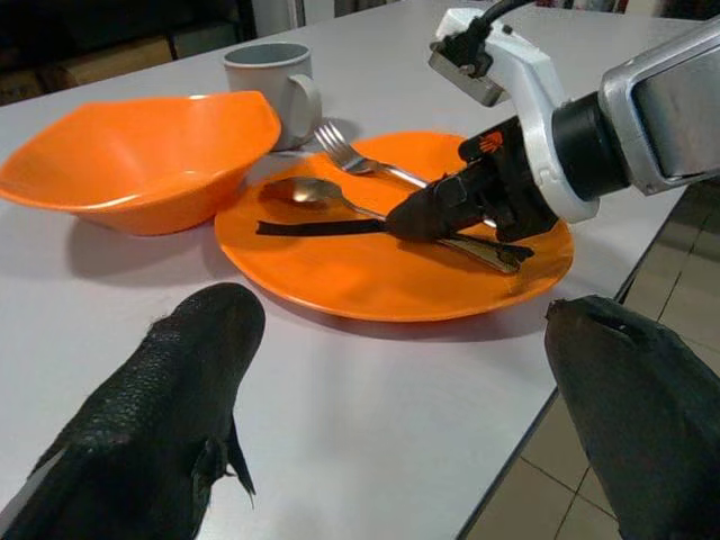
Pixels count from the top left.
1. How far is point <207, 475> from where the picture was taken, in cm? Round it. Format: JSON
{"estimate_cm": 7}
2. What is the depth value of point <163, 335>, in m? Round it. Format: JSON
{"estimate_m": 0.07}
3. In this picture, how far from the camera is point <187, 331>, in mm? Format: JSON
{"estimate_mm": 73}
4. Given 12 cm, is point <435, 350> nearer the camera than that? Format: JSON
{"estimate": false}
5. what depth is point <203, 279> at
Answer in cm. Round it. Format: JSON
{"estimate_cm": 28}
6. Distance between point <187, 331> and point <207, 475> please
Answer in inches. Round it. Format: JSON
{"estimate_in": 1}
